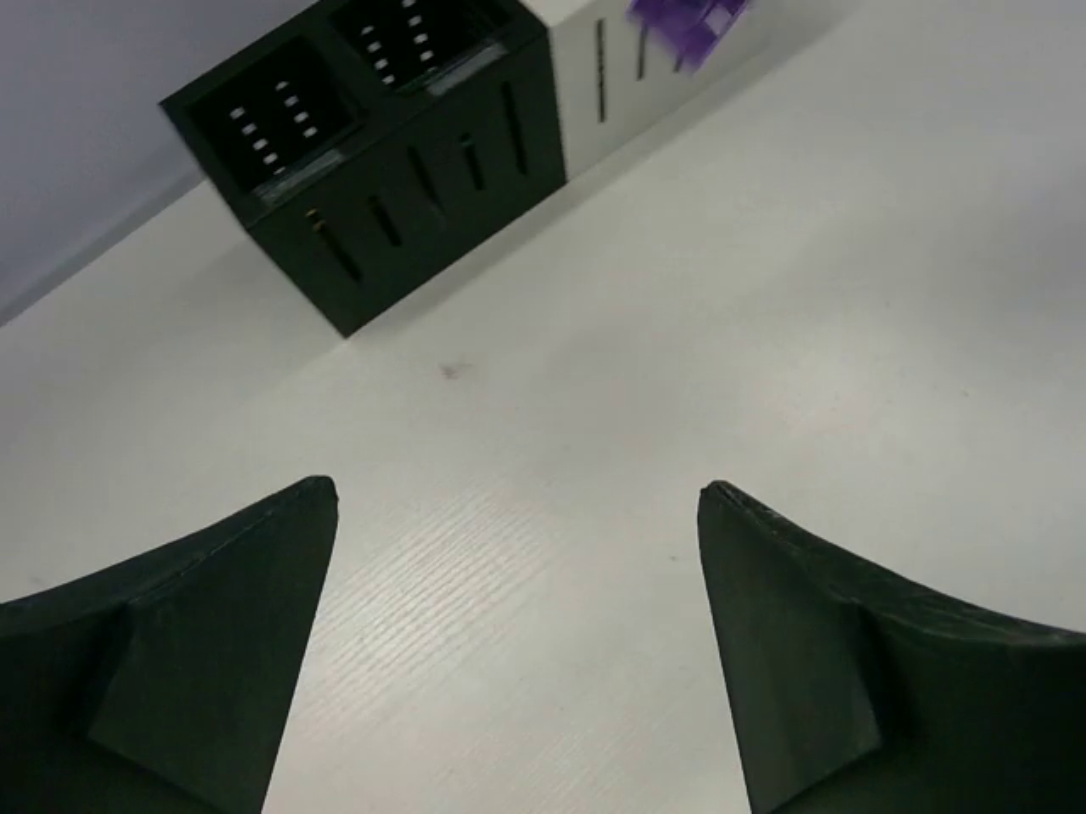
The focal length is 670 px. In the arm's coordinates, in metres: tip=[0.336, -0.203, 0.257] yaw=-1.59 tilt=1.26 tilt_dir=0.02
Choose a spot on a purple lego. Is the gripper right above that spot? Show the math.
Purple lego: pixel (691, 41)
Spot straight below the gripper: (574, 604)
Offset right in the image ≈ 0.055 m
Offset up in the image ≈ 0.163 m
Image right, in the arm's axes = (cos(yaw), sin(yaw)) = (cos(-1.59), sin(-1.59)) = (-0.019, -1.000)
Image up, in the arm's axes = (-sin(yaw), cos(yaw)) = (1.000, -0.019)
Move = offset right × image right + offset up × image up = 0.055 × (-0.019, -1.000) + 0.163 × (1.000, -0.019) = (0.162, -0.058) m
New position = tip + move = (0.336, -0.203) + (0.162, -0.058) = (0.498, -0.261) m
Distance to move = √(0.162² + (-0.058)²) = 0.172 m
Lined up (within 0.02 m)? 0.172 ≥ 0.02, so no
